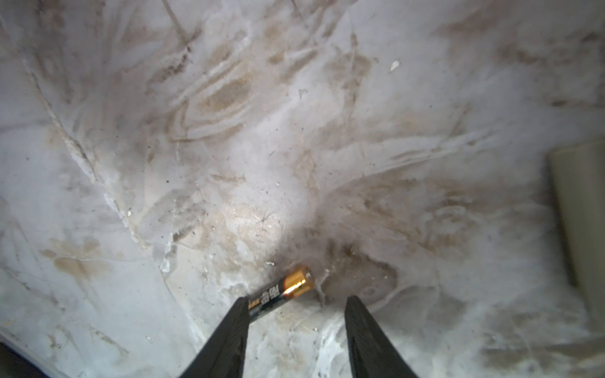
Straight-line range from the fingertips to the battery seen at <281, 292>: 1.1 centimeters.
